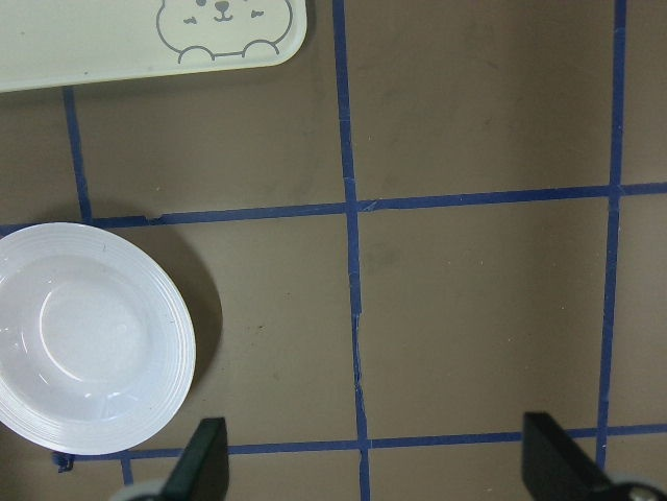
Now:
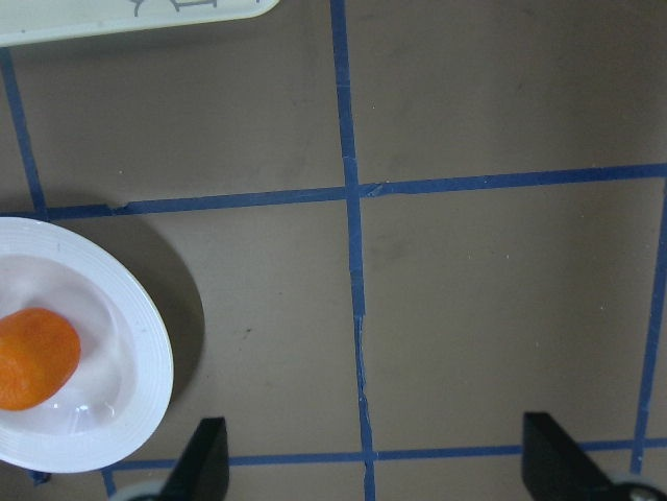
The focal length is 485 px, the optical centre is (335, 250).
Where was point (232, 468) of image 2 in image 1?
[239, 458]
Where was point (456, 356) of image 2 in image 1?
[440, 350]
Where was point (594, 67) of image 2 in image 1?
[546, 108]
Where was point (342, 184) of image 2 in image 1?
[343, 200]
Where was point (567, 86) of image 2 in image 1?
[525, 122]
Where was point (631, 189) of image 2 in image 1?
[581, 206]
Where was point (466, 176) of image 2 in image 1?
[445, 195]
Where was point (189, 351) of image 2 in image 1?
[207, 345]
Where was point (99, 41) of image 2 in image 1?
[147, 82]
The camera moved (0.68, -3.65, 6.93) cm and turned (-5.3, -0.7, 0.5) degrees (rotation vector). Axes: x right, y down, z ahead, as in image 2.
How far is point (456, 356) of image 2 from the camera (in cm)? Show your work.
Same point in image 1: (440, 350)
Lens distortion: small
Corrected for the turn = (440, 350) rotated by (5.3, 0.7, -0.5) degrees = (445, 303)
Disparity in y = 303 - 356 = -53 px
Pixels from centre = 303 - 250 = 53 px
Depth = (focal length × move down - pixels from centre × move ahead) / disparity = (485 × (-3.65) - 53 × 6.93) / (-53) = (-1770.25 - 367.29) / (-53) = -2137.54 / (-53) = 40.3 cm
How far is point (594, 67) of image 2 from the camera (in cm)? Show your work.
Same point in image 1: (546, 108)
Lens distortion: small
Corrected for the turn = (546, 108) rotated by (5.3, 0.7, -0.5) degrees = (559, 55)
Disparity in x = 559 - 594 = -35 px
Pixels from centre = 559 - 335 = 224 px
Depth = (focal length × move right - pixels from centre × move ahead) / disparity = (485 × 0.68 - 224 × 6.93) / (-35) = (329.8 - 1552.32) / (-35) = -1222.52 / (-35) = 34.9 cm
